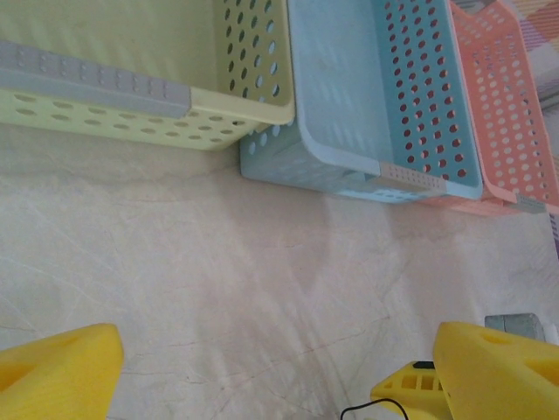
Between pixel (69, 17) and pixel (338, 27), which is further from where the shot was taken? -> Pixel (338, 27) is the more distant one.
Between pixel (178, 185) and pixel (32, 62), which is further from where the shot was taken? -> Pixel (178, 185) is the more distant one.
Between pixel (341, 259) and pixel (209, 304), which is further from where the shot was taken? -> Pixel (341, 259) is the more distant one.
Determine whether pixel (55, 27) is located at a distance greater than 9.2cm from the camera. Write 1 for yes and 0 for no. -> 1
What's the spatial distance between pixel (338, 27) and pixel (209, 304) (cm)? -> Roughly 31.6cm in a straight line.
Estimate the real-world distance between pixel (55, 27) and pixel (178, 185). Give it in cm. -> Roughly 11.7cm in a straight line.
